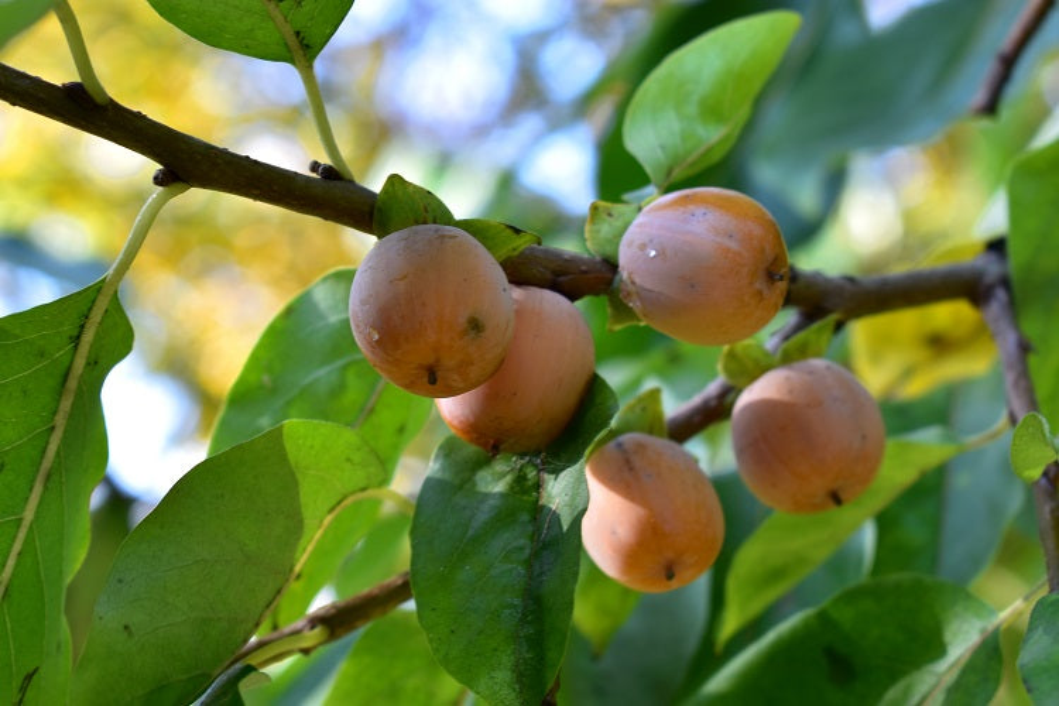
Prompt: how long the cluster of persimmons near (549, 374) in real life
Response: 11.1 centimetres

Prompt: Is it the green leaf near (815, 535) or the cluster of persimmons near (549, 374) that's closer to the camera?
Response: the cluster of persimmons

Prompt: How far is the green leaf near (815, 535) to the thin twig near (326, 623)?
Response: 13.0 centimetres

